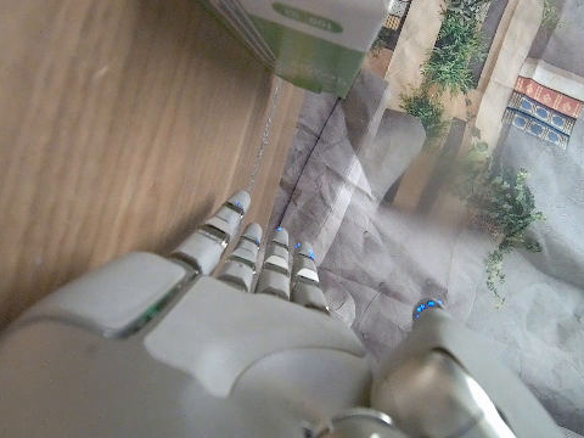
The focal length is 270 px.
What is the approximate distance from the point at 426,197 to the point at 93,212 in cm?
58.4

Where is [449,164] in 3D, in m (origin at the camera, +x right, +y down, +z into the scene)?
(0.316, -0.099, 0.543)

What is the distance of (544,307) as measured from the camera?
1.800 ft

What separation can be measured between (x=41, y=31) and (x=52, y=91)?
12mm

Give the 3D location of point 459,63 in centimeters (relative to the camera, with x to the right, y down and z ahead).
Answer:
(34.1, -29.1, 55.8)

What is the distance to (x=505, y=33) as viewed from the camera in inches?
22.03

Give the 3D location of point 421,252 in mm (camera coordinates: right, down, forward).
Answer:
(270, 65, 559)

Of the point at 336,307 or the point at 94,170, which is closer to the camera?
the point at 94,170

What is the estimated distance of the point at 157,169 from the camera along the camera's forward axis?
0.120 metres

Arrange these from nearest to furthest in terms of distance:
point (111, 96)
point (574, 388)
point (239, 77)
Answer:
point (111, 96) < point (239, 77) < point (574, 388)

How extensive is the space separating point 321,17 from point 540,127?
681 mm

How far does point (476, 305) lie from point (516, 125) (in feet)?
1.133

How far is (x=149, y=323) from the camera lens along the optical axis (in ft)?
0.199

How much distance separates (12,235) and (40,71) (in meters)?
0.036

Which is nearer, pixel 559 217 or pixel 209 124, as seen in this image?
pixel 209 124

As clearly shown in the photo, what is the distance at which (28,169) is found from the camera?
67mm

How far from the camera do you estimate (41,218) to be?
7.4cm

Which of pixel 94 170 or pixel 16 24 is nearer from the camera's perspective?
pixel 16 24

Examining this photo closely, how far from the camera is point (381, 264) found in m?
0.549

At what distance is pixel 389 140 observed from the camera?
55.9cm

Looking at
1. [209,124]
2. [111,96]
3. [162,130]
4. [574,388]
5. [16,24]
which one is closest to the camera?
[16,24]

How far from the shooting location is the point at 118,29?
3.24 inches
